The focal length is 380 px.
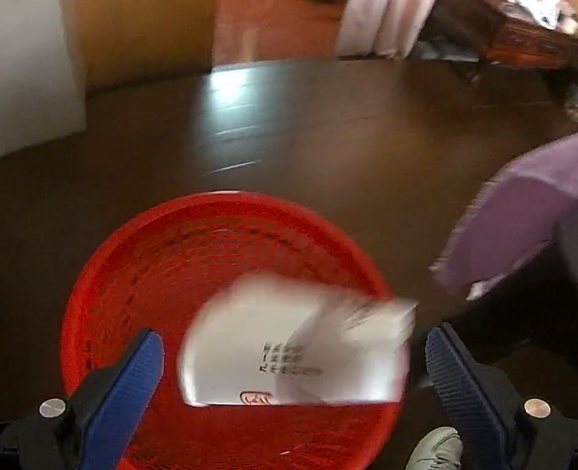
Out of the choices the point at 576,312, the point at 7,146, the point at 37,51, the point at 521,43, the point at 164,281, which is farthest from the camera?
the point at 521,43

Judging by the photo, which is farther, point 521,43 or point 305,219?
point 521,43

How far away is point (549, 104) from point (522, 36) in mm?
641

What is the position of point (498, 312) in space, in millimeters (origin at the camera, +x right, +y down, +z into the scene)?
(171, 63, 271)

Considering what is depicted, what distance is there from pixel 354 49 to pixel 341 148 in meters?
0.81

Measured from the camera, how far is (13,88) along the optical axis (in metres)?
0.79

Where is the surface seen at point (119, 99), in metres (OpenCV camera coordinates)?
(-0.588, -0.469, 1.160)

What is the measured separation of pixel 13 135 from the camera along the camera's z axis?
2.989 ft

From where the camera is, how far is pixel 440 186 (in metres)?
1.20

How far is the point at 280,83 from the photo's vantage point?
1.38 m

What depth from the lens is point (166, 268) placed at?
0.28 meters

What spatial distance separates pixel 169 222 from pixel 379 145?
3.676 feet

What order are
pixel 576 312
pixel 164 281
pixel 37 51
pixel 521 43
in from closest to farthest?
1. pixel 576 312
2. pixel 164 281
3. pixel 37 51
4. pixel 521 43

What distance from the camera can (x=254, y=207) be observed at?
0.27 metres

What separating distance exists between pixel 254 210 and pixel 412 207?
0.94 meters

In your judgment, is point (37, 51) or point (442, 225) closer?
point (37, 51)

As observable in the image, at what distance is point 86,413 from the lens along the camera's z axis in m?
0.07

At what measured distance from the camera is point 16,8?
0.62 m

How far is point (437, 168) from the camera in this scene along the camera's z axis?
49.00 inches

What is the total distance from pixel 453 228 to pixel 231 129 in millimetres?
776

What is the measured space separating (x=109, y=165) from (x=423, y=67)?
1476 millimetres

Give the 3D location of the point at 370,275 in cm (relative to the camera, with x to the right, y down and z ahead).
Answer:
(5.5, 2.7, 25.2)

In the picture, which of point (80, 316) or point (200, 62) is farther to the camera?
point (200, 62)
